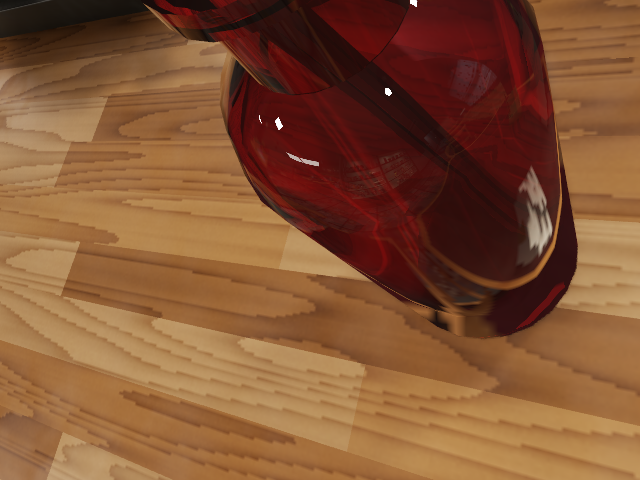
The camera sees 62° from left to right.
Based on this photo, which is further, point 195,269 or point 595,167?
point 195,269

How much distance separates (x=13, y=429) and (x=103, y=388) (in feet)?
0.287

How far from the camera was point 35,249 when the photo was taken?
44.0 centimetres

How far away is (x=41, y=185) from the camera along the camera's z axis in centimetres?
46.7

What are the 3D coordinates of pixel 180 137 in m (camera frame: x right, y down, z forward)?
(-0.105, -0.077, 0.403)

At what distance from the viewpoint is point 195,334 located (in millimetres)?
335

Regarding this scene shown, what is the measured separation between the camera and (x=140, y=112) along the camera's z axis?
17.17 inches

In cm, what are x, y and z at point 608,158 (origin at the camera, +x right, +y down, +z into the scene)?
(13.7, -3.9, 25.5)

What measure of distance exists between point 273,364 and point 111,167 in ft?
0.753

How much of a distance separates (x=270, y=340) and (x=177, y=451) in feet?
0.280

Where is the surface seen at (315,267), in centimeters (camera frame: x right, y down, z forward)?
(-0.3, 1.6, 31.0)

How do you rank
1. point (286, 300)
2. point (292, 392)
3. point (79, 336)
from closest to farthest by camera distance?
point (292, 392), point (286, 300), point (79, 336)

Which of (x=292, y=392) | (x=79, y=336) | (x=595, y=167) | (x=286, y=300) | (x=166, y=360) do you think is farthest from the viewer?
(x=79, y=336)

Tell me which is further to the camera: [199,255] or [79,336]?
[79,336]

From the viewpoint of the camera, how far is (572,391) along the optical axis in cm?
23.0

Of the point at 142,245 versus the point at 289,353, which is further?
the point at 142,245

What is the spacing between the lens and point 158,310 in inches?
14.00

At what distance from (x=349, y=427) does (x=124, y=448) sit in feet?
0.500

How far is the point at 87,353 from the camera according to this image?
1.223 feet

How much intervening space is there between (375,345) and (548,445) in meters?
0.091

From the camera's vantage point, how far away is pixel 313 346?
294 millimetres

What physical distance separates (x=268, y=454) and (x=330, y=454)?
37 mm

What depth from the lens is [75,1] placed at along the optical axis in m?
0.494
